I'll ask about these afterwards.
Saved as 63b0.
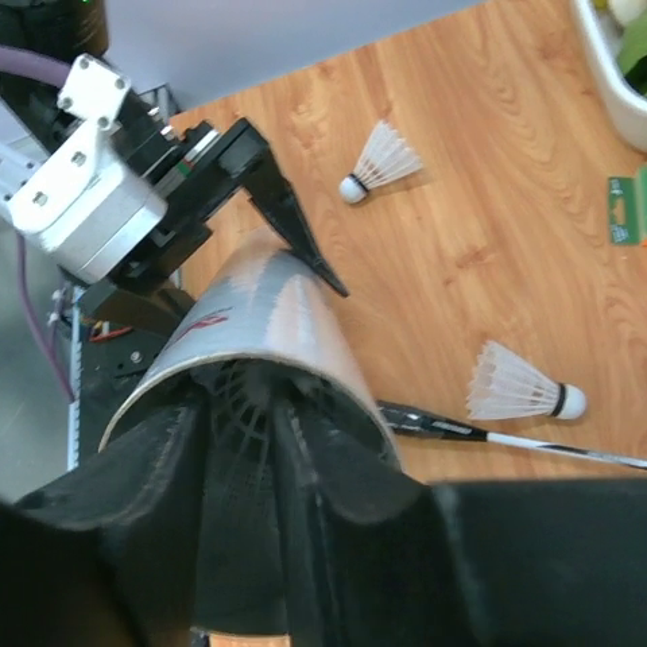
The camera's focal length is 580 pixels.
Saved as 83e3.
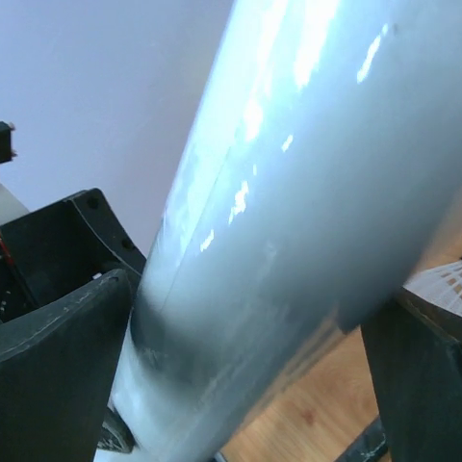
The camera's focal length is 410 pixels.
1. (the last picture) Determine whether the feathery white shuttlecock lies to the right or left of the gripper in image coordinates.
Right.
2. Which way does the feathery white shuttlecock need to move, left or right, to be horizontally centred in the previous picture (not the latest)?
Left.
